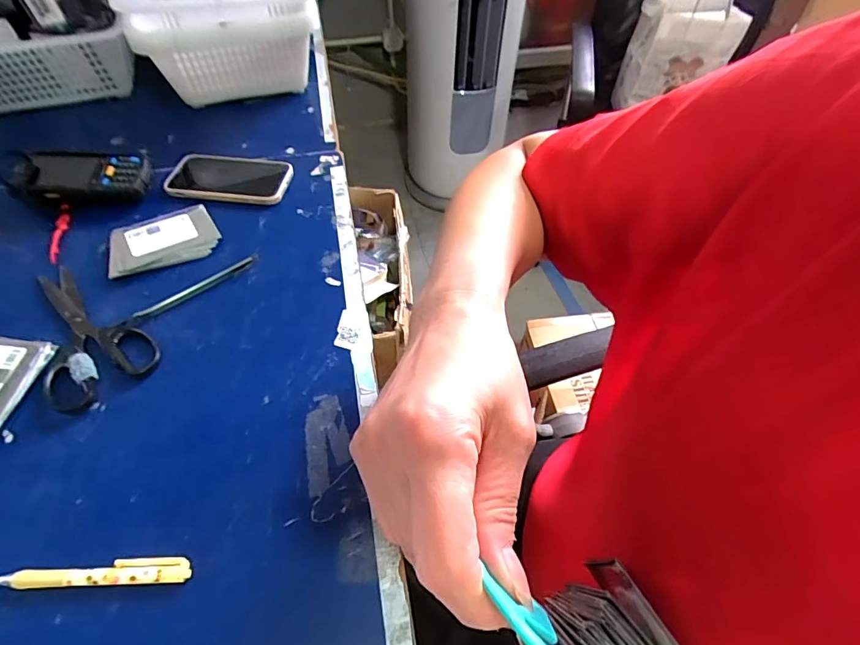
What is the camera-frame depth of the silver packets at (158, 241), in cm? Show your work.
Edges: (107, 261), (219, 230)
Physical span parallel to the image plane ~ 13.3 cm
Apparent span = sqrt((219 - 107)**2 + (261 - 230)**2) = 116 px
Focal length ~ 460 px
Distance from the camera = focal length * physical span / apparent span = 460 * 13.3 / 116 = 52.7 cm
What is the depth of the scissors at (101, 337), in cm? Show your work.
Edges: (63, 266), (63, 413)
Physical span parallel to the image plane ~ 14.6 cm
Apparent span = 413 - 266 = 147 px
Distance from the camera = focal length * physical span / apparent span = 460 * 14.6 / 147 = 45.7 cm
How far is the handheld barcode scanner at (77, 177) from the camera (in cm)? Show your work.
Edges: (6, 176), (150, 180)
Physical span parallel to the image plane ~ 18.0 cm
Apparent span = sqrt((150 - 6)**2 + (180 - 176)**2) = 144 px
Distance from the camera = focal length * physical span / apparent span = 460 * 18.0 / 144 = 57.5 cm
